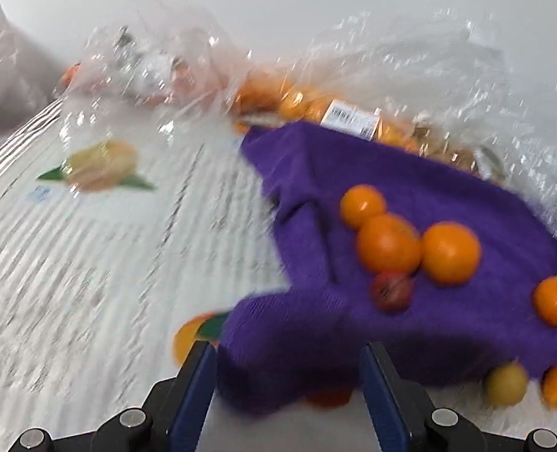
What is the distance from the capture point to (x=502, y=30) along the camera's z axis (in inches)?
14.58

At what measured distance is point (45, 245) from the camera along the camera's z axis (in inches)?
6.51

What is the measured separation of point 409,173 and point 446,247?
127 mm

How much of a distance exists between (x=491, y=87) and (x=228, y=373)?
0.439 meters

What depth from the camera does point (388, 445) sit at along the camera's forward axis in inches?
2.85

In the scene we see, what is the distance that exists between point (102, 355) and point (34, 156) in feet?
0.610

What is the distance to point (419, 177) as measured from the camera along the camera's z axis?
12.41 inches

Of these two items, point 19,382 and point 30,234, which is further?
point 30,234

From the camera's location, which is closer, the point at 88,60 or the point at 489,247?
the point at 88,60

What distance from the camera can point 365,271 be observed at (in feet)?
0.681

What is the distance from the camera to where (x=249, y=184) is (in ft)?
0.854

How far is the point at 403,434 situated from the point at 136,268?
0.487 ft

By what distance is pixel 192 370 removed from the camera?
92 mm

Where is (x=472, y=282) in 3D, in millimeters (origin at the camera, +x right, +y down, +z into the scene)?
(143, 39, 231)

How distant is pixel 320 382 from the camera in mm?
136

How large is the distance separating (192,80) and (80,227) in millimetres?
171

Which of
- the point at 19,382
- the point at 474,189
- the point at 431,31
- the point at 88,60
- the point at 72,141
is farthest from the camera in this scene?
the point at 431,31

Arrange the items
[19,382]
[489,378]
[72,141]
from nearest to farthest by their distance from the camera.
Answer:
[19,382] < [489,378] < [72,141]

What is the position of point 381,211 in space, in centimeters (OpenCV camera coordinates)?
(6.7, -1.0, 22.5)

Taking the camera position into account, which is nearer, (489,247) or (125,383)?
(125,383)

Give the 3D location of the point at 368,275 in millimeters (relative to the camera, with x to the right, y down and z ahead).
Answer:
(54, 29, 206)

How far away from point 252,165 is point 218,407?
197mm

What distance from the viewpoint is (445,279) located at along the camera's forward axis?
20.6 cm
